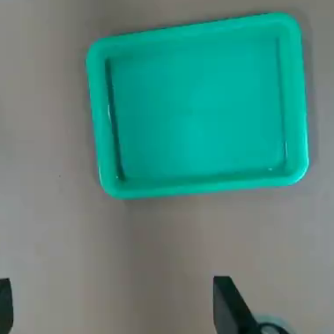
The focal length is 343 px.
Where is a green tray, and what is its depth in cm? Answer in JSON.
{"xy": [200, 104], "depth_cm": 56.7}
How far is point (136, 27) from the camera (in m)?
0.568
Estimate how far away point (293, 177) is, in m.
0.540
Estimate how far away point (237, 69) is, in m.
0.553
